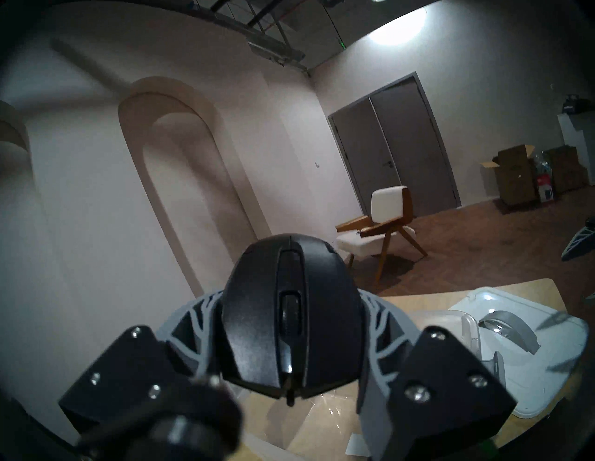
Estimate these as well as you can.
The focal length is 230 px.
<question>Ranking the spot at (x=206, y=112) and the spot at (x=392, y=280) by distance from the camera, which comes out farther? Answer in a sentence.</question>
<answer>Between the spot at (x=206, y=112) and the spot at (x=392, y=280), the greater distance from the camera belongs to the spot at (x=392, y=280).</answer>
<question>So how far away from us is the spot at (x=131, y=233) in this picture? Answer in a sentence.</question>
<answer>The camera is separated from the spot at (x=131, y=233) by 1.1m.</answer>
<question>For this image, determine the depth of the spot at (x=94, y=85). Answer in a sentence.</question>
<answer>The spot at (x=94, y=85) appears at a camera distance of 1.0m.</answer>
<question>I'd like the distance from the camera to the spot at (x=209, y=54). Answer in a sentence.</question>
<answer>Measured from the camera, the spot at (x=209, y=54) is 1.8m away.</answer>
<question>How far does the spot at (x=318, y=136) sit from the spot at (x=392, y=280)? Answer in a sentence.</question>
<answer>The segment joining the spot at (x=392, y=280) and the spot at (x=318, y=136) has a length of 2.6m.</answer>
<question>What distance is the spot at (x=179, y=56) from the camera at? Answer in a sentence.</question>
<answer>The camera sees the spot at (x=179, y=56) at a depth of 1.5m.</answer>
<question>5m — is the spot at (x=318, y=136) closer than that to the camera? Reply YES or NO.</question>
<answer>YES</answer>
